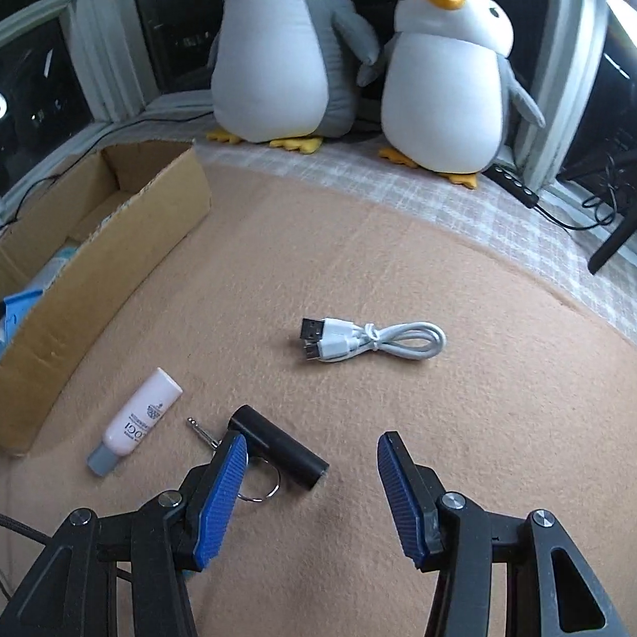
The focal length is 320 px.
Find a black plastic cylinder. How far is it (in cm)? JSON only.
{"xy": [267, 441], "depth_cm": 14.3}
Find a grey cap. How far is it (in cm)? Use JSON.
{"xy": [102, 460], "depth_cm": 14.1}
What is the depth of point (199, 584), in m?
0.124
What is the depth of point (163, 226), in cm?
19.2
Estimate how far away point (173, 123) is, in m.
0.370
